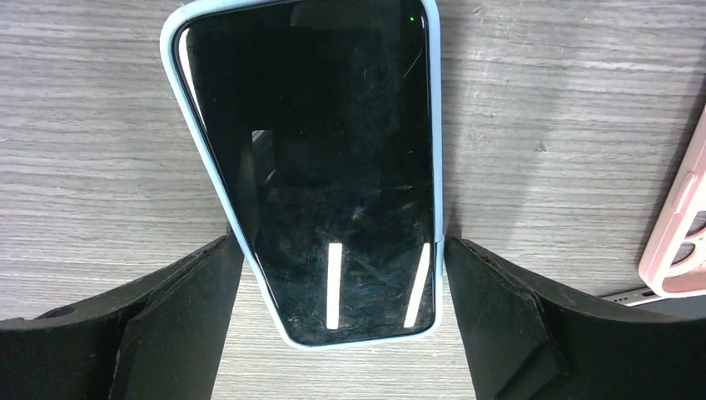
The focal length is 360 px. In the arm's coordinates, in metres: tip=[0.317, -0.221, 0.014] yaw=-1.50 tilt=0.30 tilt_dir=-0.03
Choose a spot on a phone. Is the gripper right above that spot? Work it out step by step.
Phone: pixel (305, 77)
Where the gripper would land: (345, 245)
Offset right in the picture: about -0.011 m
Offset up in the picture: about 0.070 m
Picture right, in the arm's axes = (cos(yaw), sin(yaw)) = (cos(-1.50), sin(-1.50)) = (0.071, -0.997)
Picture up, in the arm's axes = (-sin(yaw), cos(yaw)) = (0.997, 0.071)
Move = offset right * picture right + offset up * picture up = -0.011 * (0.071, -0.997) + 0.070 * (0.997, 0.071) = (0.069, 0.016) m
New position = tip + move = (0.317, -0.221) + (0.069, 0.016) = (0.386, -0.205) m
Distance to move = sqrt(0.069^2 + 0.016^2) = 0.071 m
Lined up (within 0.02 m)? 0.071 >= 0.02, so no
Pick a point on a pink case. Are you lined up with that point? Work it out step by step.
Pink case: pixel (675, 279)
Where the gripper would land: (345, 245)
Offset right in the picture: about 0.148 m
Offset up in the picture: about -0.020 m
Picture right, in the arm's axes = (cos(yaw), sin(yaw)) = (cos(-1.50), sin(-1.50)) = (0.071, -0.997)
Picture up, in the arm's axes = (-sin(yaw), cos(yaw)) = (0.997, 0.071)
Move = offset right * picture right + offset up * picture up = 0.148 * (0.071, -0.997) + (-0.020) * (0.997, 0.071) = (-0.009, -0.149) m
New position = tip + move = (0.317, -0.221) + (-0.009, -0.149) = (0.308, -0.370) m
Distance to move = sqrt((-0.009)^2 + (-0.149)^2) = 0.149 m
Lined up (within 0.02 m)? 0.149 >= 0.02, so no
